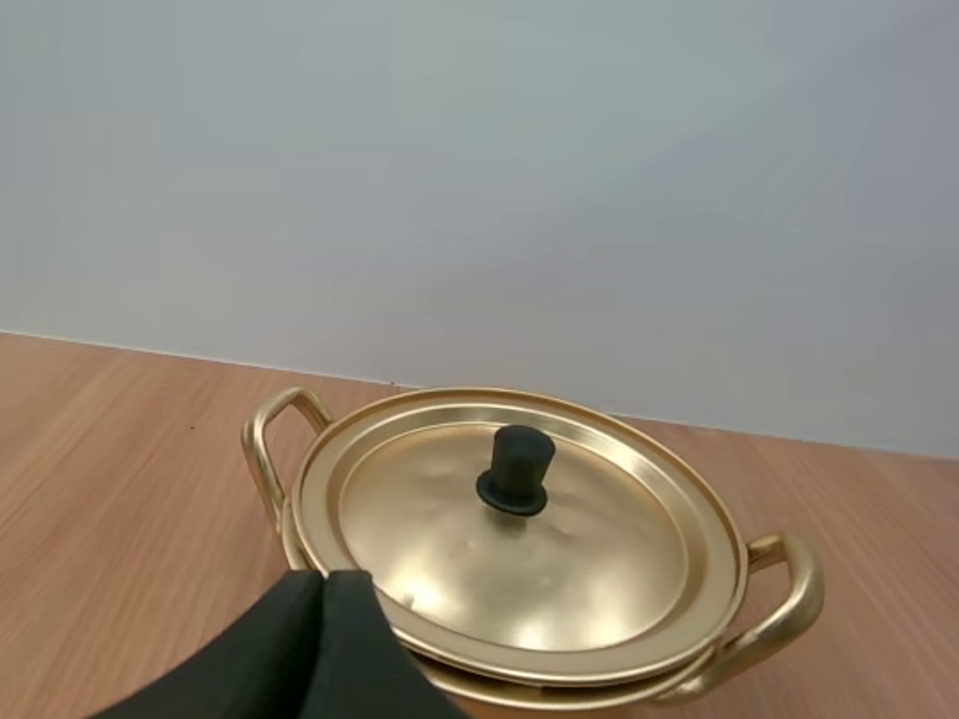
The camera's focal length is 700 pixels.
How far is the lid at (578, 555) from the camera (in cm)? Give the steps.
Actual size ≈ 16.0 cm
Edges: (303, 464), (735, 608)
Apparent size = √((735 - 303)² + (608 - 464)²) = 455 px
Depth = focal length × actual size / apparent size = 700 × 16.0 / 455 = 24.6 cm
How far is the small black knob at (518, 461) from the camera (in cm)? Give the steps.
Actual size ≈ 3.0 cm
Edges: (507, 510), (527, 428)
Apparent size = √((527 - 507)² + (510 - 428)²) = 84 px
Depth = focal length × actual size / apparent size = 700 × 3.0 / 84 = 25.0 cm
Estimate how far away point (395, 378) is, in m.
0.498
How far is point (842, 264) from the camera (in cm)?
43.8
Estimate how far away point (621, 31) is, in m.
0.380
